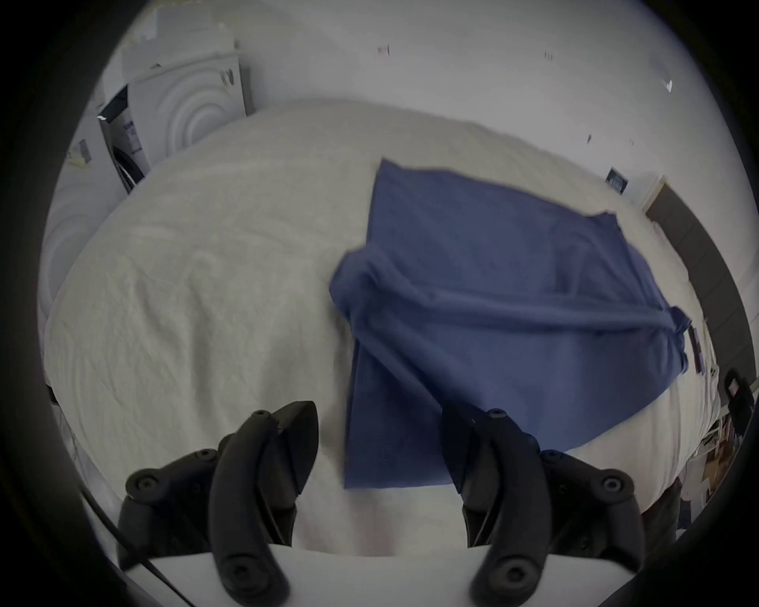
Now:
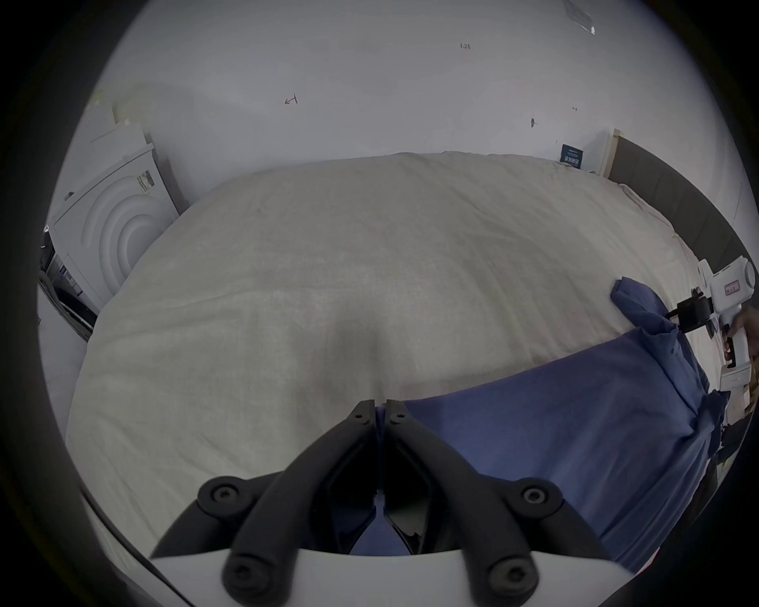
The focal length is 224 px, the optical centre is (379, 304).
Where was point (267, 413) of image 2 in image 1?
[348, 205]
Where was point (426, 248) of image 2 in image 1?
[480, 169]
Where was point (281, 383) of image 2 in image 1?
[365, 194]
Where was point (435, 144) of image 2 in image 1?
[498, 124]
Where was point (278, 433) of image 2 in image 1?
[355, 217]
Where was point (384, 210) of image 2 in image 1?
[451, 143]
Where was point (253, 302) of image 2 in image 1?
[345, 156]
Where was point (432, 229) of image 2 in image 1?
[486, 163]
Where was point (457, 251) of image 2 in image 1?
[502, 179]
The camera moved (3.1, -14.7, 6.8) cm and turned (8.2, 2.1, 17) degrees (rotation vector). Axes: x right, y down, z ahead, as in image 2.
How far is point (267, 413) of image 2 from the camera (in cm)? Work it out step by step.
Match in image 1: (348, 205)
Lens distortion: too large to triangulate
Depth by eye ≈ 15.9 cm
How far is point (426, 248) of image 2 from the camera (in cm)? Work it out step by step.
Match in image 1: (480, 169)
Lens distortion: too large to triangulate
Depth by eye ≈ 27.8 cm
